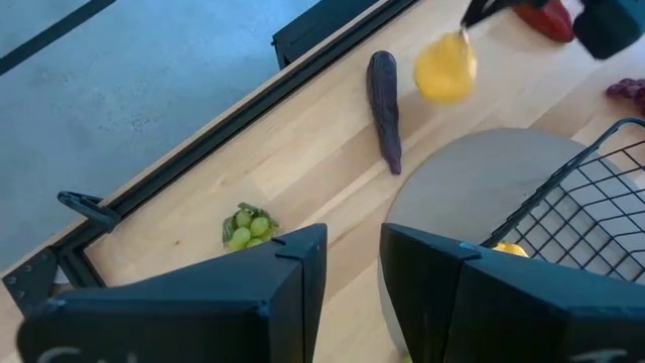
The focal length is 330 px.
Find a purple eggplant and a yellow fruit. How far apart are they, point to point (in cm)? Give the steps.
Purple eggplant: at (381, 69), depth ≈ 42.5 cm
Yellow fruit: at (444, 64), depth ≈ 36.3 cm
Offset across the image ≈ 6.3 cm
Depth offset = 42.5 − 36.3 = 6.2 cm
Total distance = √(offset across the image² + depth offset²) = √(6.3² + 6.2²) = 8.8 cm
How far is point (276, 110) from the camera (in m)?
0.45
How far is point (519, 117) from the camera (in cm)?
45.0
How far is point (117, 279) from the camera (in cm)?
39.8
